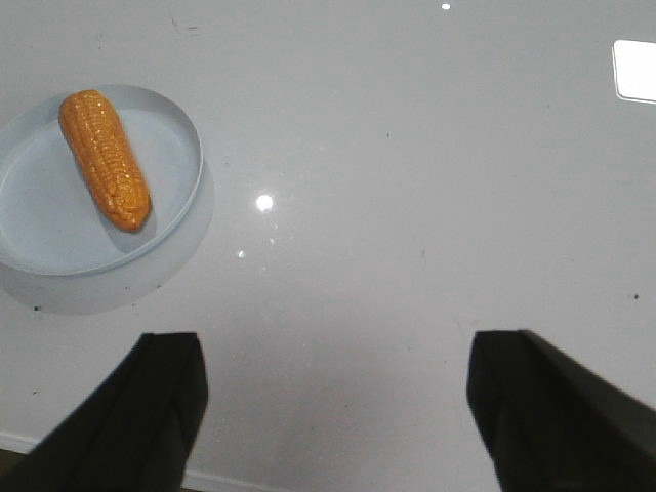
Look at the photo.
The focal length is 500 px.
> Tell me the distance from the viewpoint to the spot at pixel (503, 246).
15in
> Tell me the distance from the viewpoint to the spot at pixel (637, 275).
15in
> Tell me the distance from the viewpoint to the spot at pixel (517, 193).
16in
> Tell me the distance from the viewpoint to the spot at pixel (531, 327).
14in
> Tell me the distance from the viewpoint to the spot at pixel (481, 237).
15in
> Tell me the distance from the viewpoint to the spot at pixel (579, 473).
3in
